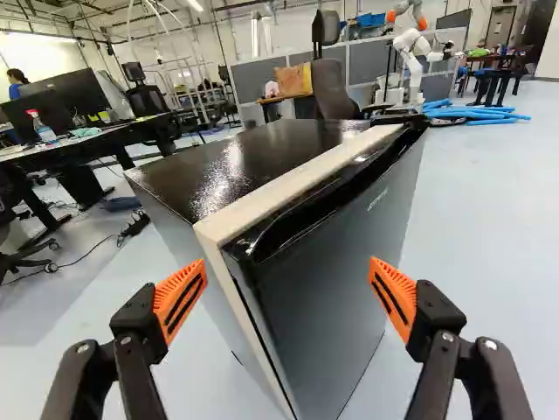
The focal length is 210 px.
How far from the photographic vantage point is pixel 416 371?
725 mm

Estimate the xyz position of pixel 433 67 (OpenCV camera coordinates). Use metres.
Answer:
(2.182, -2.260, 3.061)

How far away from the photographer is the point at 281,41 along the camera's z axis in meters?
6.173

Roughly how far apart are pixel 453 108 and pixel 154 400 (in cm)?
438.5

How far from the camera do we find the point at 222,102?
5426 mm

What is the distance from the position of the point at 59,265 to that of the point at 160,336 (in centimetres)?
222.7

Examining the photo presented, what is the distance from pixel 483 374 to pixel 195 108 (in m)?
6.182

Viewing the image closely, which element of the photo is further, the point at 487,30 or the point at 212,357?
the point at 487,30

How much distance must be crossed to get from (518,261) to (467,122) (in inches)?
115.19

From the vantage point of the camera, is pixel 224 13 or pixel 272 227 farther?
pixel 224 13

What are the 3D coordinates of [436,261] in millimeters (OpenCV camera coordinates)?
(784, 225, 1097)

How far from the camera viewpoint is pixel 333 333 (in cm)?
37.7

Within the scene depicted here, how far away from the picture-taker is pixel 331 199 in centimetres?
24.2

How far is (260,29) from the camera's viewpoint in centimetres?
341.3

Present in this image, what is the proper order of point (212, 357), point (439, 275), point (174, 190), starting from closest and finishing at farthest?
point (174, 190) < point (212, 357) < point (439, 275)

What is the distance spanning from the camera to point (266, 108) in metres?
2.992

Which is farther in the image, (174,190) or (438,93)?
(438,93)

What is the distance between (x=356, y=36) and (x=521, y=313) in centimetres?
375.2

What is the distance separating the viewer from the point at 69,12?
13.825ft

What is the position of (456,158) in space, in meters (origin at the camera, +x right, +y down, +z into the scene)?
(1.725, -0.613, 2.115)

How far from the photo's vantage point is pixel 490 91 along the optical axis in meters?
3.092

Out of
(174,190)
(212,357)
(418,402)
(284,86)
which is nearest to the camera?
(418,402)

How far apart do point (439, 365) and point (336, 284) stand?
22.8 centimetres
